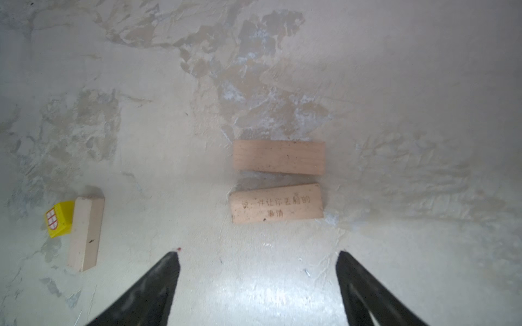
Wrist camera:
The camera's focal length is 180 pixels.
the plain plank at (279, 157)/the edge-standing plank at (86, 234) farther from lens	The edge-standing plank.
depth at the yellow patterned cube	20.6 centimetres.
Distance (the edge-standing plank at (86, 234), the lettered plank at (276, 204))	21.5 centimetres.
the lettered plank at (276, 204) len	7.6 centimetres.
longest side of the edge-standing plank at (86, 234)	7.6 centimetres.
